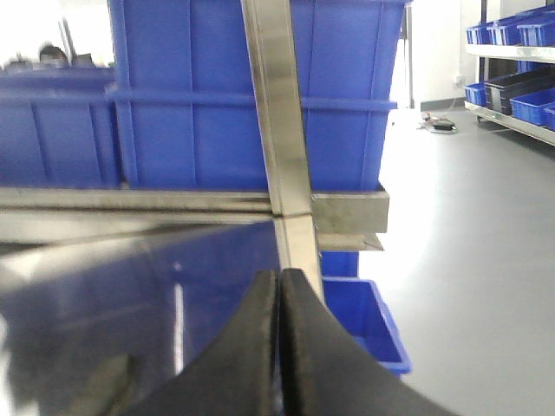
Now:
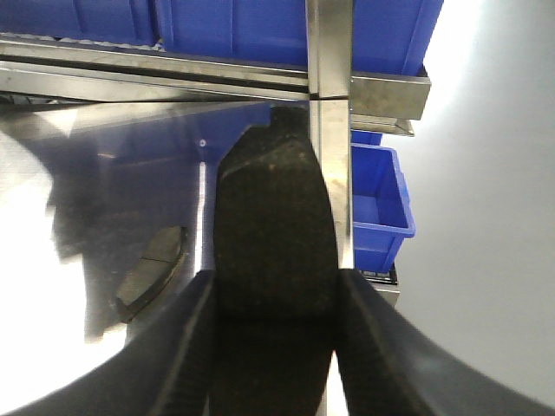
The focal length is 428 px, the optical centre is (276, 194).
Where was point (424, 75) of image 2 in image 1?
[382, 190]
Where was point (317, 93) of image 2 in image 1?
[281, 211]
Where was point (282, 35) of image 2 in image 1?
[242, 166]
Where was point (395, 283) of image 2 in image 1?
out of view
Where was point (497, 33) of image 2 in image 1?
[448, 175]
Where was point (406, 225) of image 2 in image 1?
[399, 359]
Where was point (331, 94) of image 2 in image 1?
[294, 210]
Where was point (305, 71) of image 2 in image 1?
[267, 195]
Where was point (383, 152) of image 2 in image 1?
[362, 285]
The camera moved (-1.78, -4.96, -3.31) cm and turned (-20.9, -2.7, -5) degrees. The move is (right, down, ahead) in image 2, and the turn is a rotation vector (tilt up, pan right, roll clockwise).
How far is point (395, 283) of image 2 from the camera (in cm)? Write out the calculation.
Same point in image 1: out of view, so can't triangulate
Estimated depth ≈ 113.0 cm
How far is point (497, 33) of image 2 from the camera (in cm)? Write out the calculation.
Same point in image 1: (448, 175)
Lens distortion: small
Without the rotation = (448, 175) rotated by (20.9, 2.7, 5) degrees = (496, 25)
Shift in y = 25 - 33 = -8 px, too small to triangulate
Estimated depth ≈ 296.7 cm
